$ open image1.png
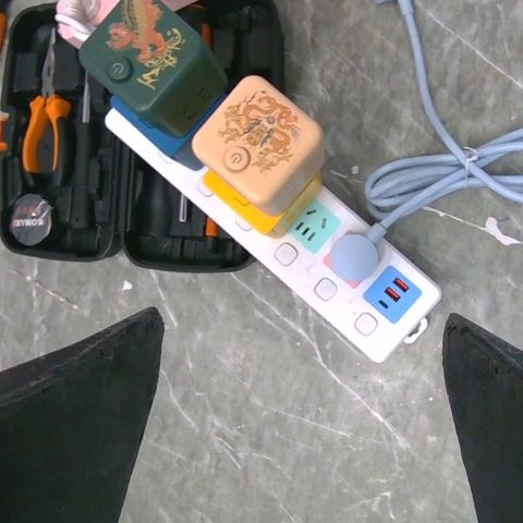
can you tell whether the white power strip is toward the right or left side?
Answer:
right
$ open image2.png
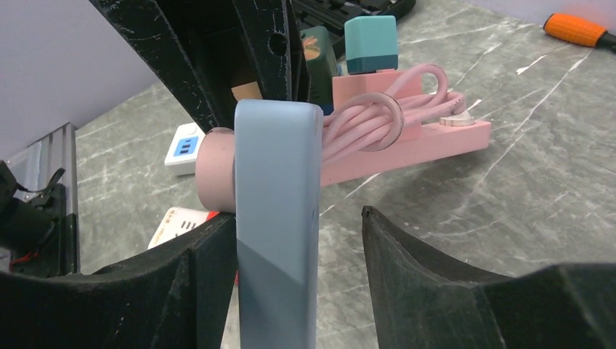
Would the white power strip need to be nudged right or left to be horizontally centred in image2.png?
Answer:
right
